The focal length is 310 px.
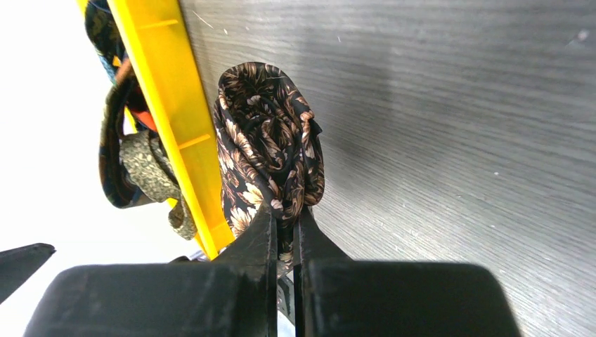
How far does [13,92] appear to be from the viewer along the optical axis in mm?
449

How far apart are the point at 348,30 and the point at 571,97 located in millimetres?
94

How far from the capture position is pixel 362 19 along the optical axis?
13.9cm

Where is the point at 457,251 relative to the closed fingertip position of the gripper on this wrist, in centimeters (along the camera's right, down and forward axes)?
(8.5, 2.2, 0.2)

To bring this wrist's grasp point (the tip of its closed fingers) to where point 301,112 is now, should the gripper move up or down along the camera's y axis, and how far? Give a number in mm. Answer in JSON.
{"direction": "up", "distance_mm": 44}

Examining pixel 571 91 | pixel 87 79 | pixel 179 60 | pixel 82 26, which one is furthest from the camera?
pixel 87 79

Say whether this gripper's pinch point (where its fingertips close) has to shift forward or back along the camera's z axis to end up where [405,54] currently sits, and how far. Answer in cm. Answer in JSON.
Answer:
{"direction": "back", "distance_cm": 2.0}

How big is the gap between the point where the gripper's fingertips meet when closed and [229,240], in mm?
304

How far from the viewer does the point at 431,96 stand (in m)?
0.128

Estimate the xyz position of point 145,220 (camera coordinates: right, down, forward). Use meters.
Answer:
(-0.330, 0.108, 0.673)

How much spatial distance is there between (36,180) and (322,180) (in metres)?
0.591

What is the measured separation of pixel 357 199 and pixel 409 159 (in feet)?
0.184

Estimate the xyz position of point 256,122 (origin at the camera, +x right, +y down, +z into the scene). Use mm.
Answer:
(-17, -22, 137)

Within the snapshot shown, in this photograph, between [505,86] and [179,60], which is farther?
[179,60]

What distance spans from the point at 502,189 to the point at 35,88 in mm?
606

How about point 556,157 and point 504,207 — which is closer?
point 556,157

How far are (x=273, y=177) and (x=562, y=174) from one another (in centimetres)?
10.3

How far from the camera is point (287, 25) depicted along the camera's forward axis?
7.20 inches

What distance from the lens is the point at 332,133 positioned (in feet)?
0.631

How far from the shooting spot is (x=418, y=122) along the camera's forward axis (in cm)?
13.9

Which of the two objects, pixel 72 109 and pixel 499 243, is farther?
pixel 72 109

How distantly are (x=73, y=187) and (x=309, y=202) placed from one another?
590 millimetres

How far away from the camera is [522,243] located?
0.404 ft

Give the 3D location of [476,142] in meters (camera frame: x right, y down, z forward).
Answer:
(0.073, -0.012, 0.121)

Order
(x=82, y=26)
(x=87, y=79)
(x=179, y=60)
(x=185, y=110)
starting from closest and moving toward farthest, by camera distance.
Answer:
(x=179, y=60)
(x=185, y=110)
(x=82, y=26)
(x=87, y=79)

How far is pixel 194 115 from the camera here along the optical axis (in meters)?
0.338

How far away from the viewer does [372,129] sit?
0.536 ft
